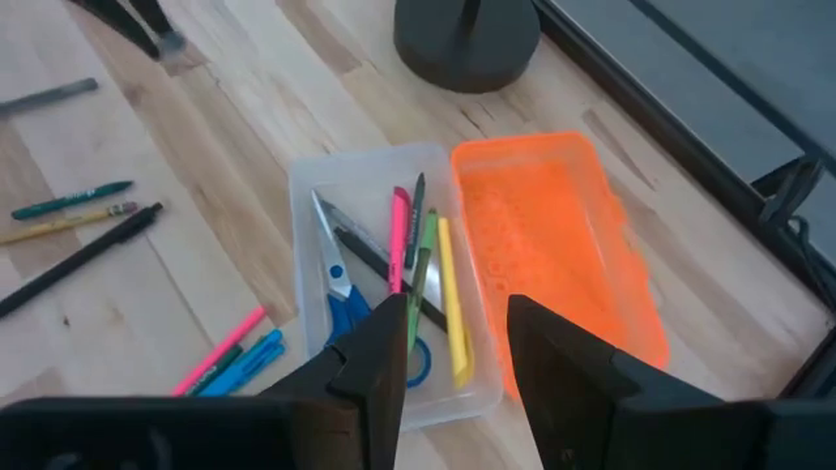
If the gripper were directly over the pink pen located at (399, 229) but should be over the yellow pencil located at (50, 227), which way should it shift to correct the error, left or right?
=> left
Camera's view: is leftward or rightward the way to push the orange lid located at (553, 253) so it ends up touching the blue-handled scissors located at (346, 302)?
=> leftward
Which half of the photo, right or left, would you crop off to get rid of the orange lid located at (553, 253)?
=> right
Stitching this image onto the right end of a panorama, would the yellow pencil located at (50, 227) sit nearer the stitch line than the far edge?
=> yes
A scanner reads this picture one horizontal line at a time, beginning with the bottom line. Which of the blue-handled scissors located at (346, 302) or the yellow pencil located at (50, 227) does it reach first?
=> the blue-handled scissors
